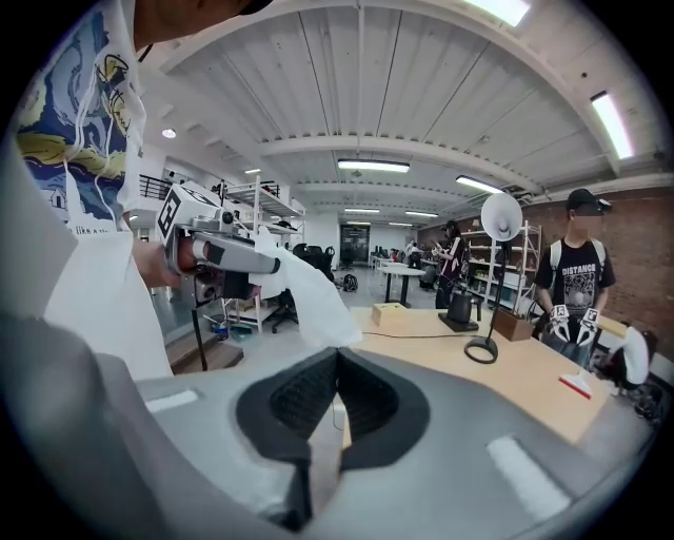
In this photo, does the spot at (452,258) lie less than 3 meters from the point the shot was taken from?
Yep.
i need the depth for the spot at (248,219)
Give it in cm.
Approx. 178.8 centimeters.
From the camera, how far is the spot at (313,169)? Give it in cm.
Approx. 319.7 centimeters.
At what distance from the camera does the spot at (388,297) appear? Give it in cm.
Approx. 328.4 centimeters.
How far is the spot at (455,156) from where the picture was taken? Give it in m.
Approx. 1.945 meters.
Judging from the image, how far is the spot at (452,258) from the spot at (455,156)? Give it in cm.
Approx. 171.6 centimeters.
